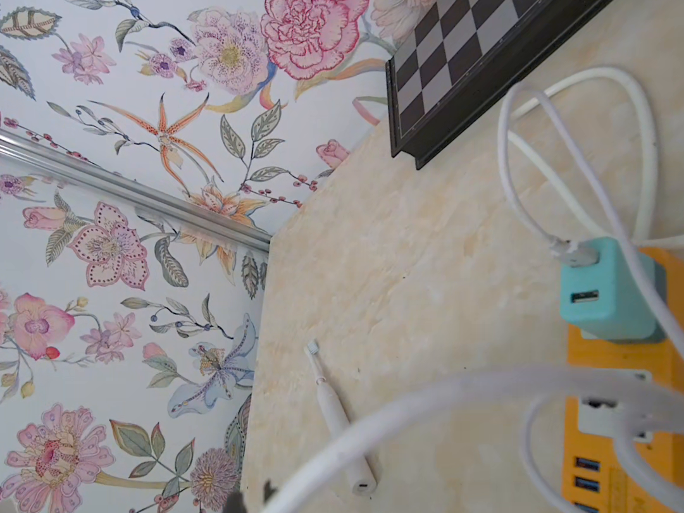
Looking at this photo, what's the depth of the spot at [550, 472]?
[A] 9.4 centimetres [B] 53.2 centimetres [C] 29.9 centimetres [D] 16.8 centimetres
[C]
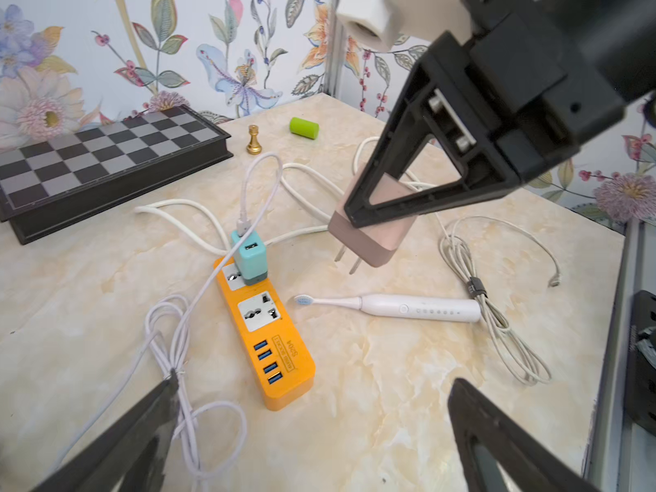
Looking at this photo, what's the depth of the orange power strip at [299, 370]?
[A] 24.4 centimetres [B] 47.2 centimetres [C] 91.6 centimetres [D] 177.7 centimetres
[A]
